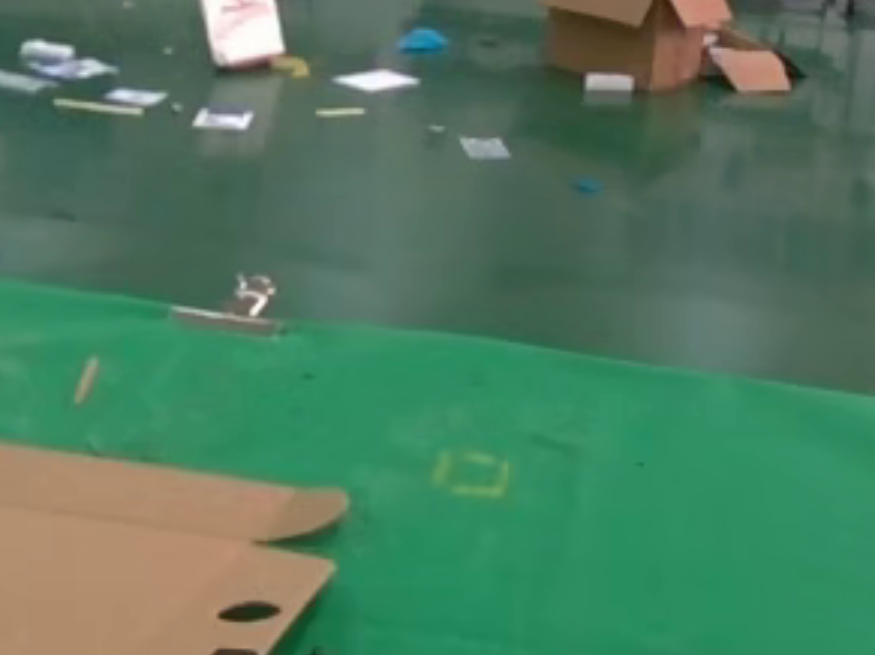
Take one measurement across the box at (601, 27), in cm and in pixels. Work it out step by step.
True size ≈ 58.2 cm
Edge pixels: (548, 22), (701, 38)
Size in the image = sqrt((701 - 548)^2 + (38 - 22)^2) = 154 px
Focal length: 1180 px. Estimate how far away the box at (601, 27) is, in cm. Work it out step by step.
Depth = focal length * true size / size in the image = 1180 * 58.2 / 154 = 445.9 cm
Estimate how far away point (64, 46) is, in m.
4.18
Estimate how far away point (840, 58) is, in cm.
505.8
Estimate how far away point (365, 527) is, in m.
0.58
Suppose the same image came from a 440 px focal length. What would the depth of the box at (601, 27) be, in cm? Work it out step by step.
Depth = focal length * true size / size in the image = 440 * 58.2 / 154 = 166.3 cm
